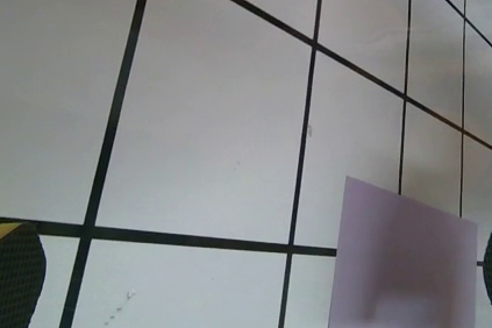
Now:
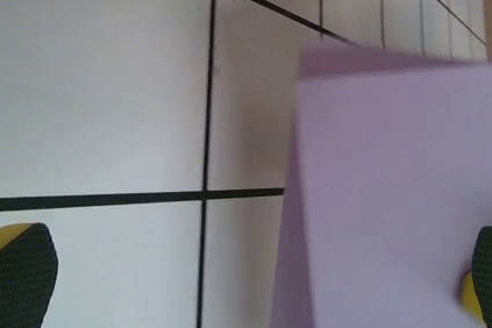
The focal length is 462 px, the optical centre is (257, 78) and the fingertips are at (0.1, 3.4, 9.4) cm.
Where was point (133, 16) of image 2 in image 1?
[245, 76]
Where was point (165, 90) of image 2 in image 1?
[265, 145]
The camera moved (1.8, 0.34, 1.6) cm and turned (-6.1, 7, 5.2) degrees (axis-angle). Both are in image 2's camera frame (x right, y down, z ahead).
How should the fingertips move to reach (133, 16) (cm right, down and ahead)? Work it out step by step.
Match in image 1: (245, 76)
Lens distortion: small
Without the rotation = (245, 76) rotated by (6.1, -7, -5.2) degrees = (185, 30)
Parallax in x = 185 - 133 = 52 px
Pixels from centre = 185 - 257 = -72 px
Depth = (focal length × move right - pixels from centre × move ahead) / parallax = (462 × 1.8 - (-72) × 1.6) / 52 = (831.6 - (-115.2)) / 52 = 946.8 / 52 = 18.2 cm
Right of the camera = (x - centre x) × depth / focal length = (133 - 257) × 18.2 / 462 = -4.9 cm
Down from the camera = (y - centre y) × depth / focal length = (16 - 78) × 18.2 / 462 = -2.4 cm
Offset = (right, down, depth) - fingertips = (-4.9, -2.4, 18.2) - (0.1, 3.4, 9.4) = (-5.0, -5.8, 8.8) cm
Between the fingers? no
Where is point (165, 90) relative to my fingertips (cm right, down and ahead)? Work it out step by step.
Match in image 1: (265, 145)
Lens distortion: small
Without the rotation = (265, 145) rotated by (6.1, -7, -5.2) degrees = (212, 97)
Parallax in x = 212 - 165 = 47 px
Pixels from centre = 212 - 257 = -45 px
Depth = (focal length × move right - pixels from centre × move ahead) / parallax = (462 × 1.8 - (-45) × 1.6) / 47 = (831.6 - (-72)) / 47 = 903.6 / 47 = 19.2 cm
Right of the camera = (x - centre x) × depth / focal length = (165 - 257) × 19.2 / 462 = -3.8 cm
Down from the camera = (y - centre y) × depth / focal length = (90 - 78) × 19.2 / 462 = 0.5 cm
Offset = (right, down, depth) - fingertips = (-3.8, 0.5, 19.2) - (0.1, 3.4, 9.4) = (-3.9, -2.9, 9.8) cm
Between the fingers? no
